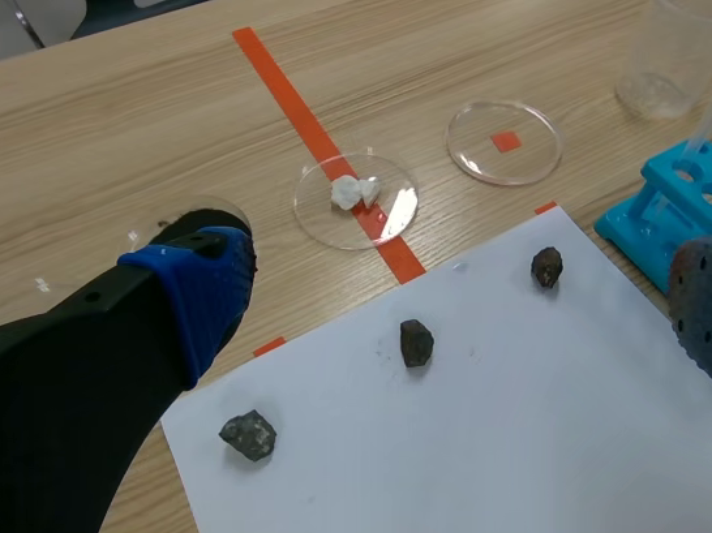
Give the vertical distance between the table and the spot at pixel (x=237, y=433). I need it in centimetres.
Its height is 2.0 cm.
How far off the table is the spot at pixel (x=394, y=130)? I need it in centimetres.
It's 0.0 cm up.
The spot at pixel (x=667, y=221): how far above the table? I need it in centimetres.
Its height is 2.2 cm.
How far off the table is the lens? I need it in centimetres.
It's 29.0 cm up.
